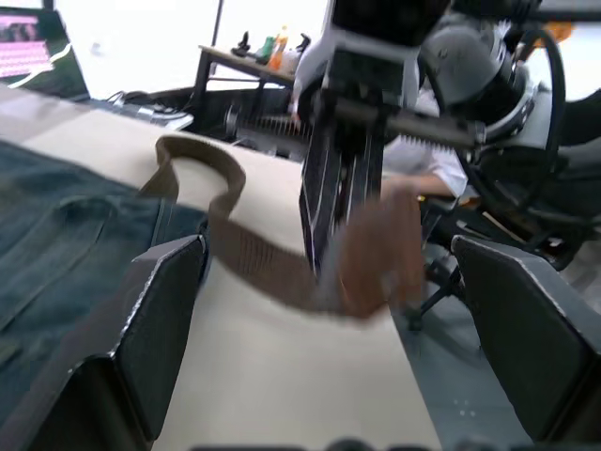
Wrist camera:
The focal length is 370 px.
The distance from the camera to point [320, 218] is 148 mm.
The distance from the camera to point [514, 131] is 274 mm.
The distance from the camera to point [485, 153] is 299 mm.
The distance from the camera to point [181, 327] is 83 mm.
